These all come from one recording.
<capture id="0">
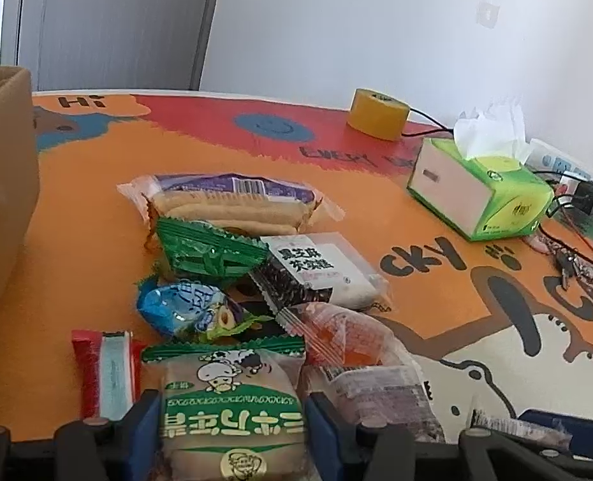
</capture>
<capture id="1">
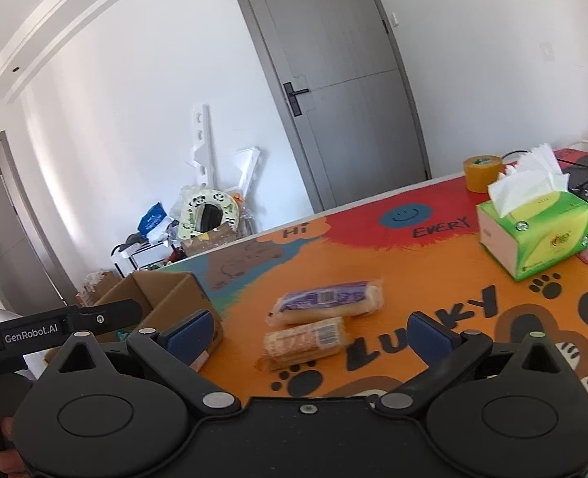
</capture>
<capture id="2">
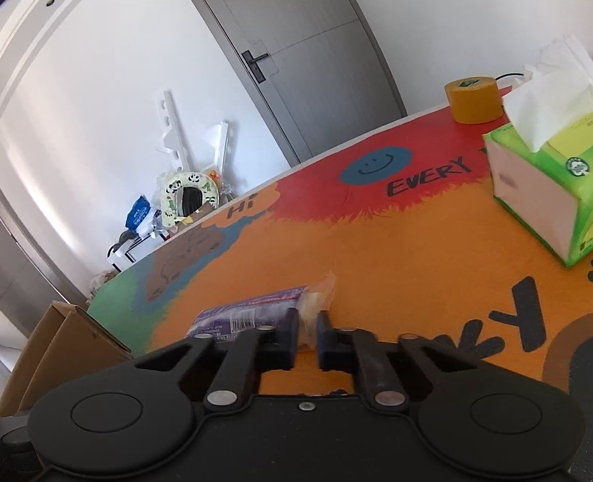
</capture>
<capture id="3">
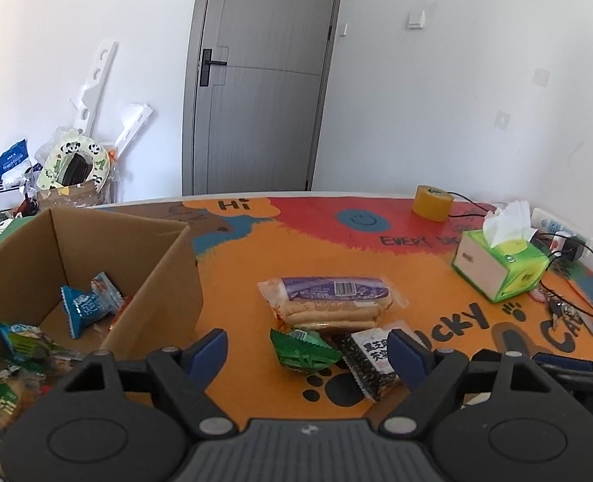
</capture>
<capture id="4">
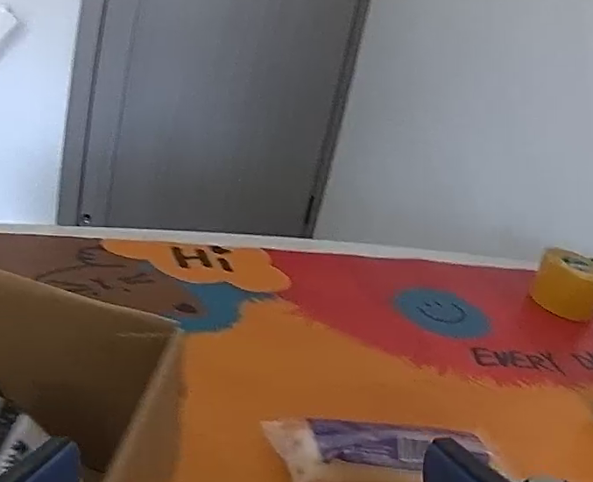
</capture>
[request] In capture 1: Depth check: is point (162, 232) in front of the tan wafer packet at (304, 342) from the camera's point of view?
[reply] No.
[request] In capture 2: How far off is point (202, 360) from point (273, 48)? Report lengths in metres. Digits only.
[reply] 1.813
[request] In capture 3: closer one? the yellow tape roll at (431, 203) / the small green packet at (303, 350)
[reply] small green packet
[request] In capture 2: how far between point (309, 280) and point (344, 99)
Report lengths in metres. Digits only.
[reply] 1.704
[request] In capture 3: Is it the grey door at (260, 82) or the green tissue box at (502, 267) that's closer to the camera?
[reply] green tissue box
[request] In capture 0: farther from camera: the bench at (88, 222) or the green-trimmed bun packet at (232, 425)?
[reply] bench
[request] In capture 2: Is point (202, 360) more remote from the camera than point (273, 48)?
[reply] No.
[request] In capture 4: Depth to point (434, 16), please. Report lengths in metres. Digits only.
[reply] 1.623
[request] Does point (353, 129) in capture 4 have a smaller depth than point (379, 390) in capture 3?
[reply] No.
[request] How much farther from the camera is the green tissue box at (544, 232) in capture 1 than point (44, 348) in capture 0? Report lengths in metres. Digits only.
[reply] 0.047
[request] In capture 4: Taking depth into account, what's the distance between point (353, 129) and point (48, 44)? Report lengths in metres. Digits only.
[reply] 0.958
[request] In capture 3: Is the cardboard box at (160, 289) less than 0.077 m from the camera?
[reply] No.
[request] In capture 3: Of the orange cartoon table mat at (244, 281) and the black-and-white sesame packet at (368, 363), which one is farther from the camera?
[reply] orange cartoon table mat
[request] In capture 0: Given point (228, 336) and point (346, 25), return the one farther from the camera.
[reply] point (346, 25)
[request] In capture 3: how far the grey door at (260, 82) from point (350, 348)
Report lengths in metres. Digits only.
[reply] 1.831
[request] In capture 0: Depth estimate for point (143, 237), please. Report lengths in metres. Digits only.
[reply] 0.280
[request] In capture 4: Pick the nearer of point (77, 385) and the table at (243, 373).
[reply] point (77, 385)
